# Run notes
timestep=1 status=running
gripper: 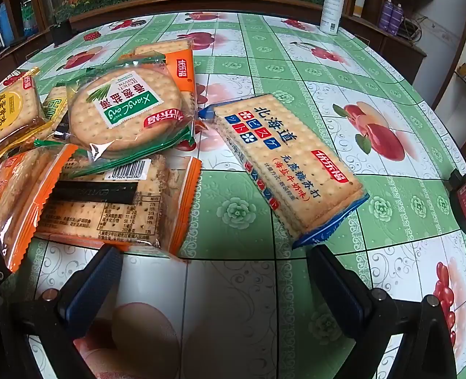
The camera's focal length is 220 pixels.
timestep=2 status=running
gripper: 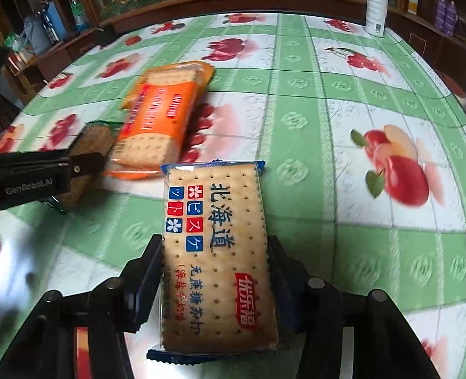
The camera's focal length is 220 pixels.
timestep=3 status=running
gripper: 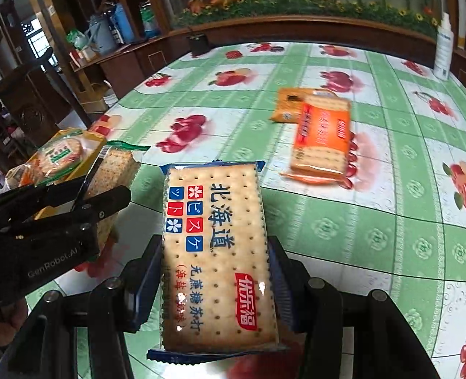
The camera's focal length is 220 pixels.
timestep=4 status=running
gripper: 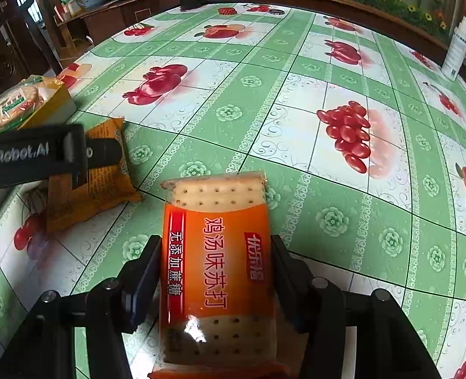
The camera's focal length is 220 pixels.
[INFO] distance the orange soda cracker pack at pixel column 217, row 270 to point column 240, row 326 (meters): 0.029
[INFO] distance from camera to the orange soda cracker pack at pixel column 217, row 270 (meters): 0.101
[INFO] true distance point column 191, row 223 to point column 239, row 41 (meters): 0.290
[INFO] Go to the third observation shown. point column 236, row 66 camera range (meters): 0.437
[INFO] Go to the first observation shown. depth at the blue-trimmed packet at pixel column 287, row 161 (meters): 0.128
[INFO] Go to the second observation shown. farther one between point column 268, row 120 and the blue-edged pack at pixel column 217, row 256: point column 268, row 120
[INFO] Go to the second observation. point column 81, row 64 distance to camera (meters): 0.401
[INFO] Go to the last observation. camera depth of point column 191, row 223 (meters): 0.116
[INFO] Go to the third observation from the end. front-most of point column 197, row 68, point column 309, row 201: point column 309, row 201
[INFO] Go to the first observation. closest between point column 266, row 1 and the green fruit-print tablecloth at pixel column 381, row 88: green fruit-print tablecloth at pixel column 381, row 88
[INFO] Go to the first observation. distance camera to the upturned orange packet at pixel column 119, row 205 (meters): 0.104
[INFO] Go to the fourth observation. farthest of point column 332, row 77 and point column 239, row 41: point column 239, row 41
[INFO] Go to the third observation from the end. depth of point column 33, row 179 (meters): 0.091
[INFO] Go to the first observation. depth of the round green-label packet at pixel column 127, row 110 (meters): 0.116
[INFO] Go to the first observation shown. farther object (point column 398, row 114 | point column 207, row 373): point column 398, row 114
